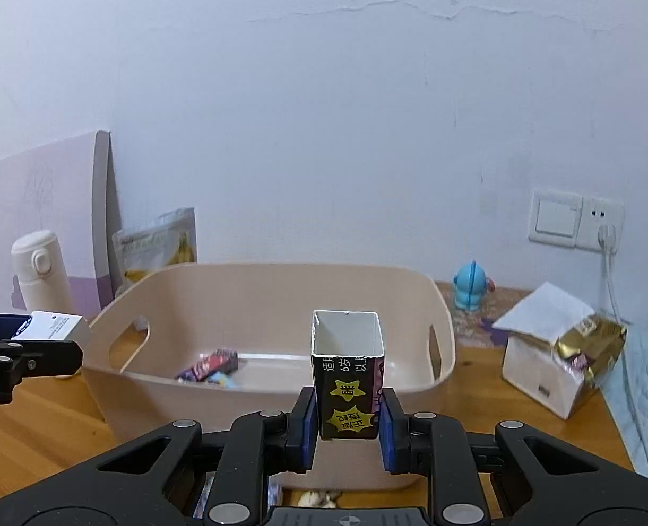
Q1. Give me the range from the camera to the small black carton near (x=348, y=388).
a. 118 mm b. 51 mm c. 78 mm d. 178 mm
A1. a.

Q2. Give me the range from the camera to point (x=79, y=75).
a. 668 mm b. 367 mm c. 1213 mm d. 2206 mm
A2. a.

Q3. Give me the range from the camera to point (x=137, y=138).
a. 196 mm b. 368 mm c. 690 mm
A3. c.

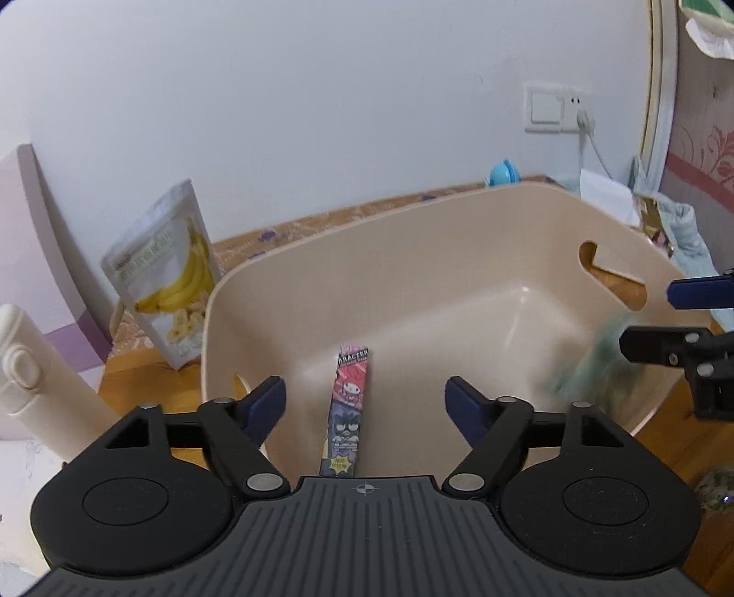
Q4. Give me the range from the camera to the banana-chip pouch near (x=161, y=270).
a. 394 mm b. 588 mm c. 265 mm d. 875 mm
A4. c.

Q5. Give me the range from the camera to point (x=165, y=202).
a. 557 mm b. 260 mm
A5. b.

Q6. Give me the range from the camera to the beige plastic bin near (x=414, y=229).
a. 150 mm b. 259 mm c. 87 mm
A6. b.

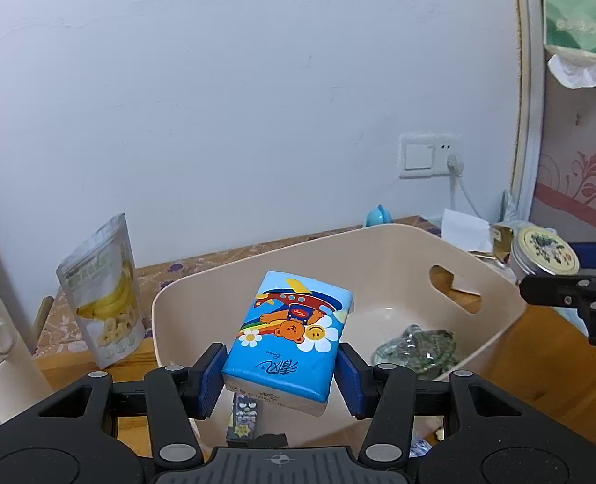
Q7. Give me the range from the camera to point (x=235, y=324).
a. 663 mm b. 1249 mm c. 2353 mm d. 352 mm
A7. d.

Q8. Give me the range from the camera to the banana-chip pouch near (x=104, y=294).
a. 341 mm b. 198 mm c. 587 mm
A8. a.

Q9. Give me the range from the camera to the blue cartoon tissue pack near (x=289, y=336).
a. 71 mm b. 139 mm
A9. b.

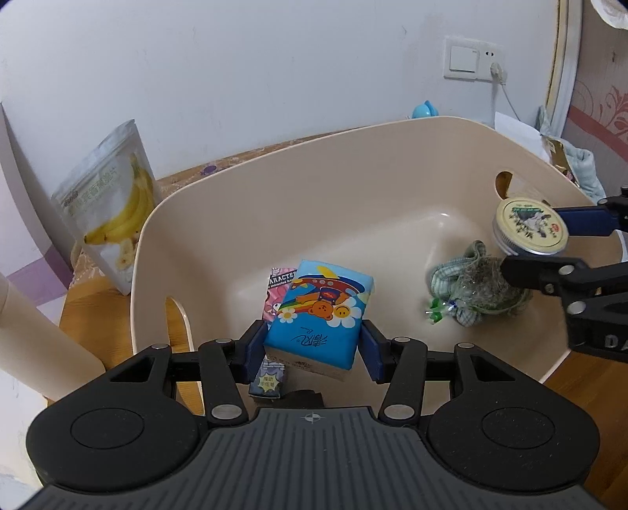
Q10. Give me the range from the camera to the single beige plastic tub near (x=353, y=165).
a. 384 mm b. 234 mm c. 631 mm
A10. b.

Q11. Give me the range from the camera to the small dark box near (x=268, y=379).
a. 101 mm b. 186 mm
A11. b.

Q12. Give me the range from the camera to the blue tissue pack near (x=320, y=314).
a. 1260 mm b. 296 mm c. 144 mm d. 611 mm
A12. c.

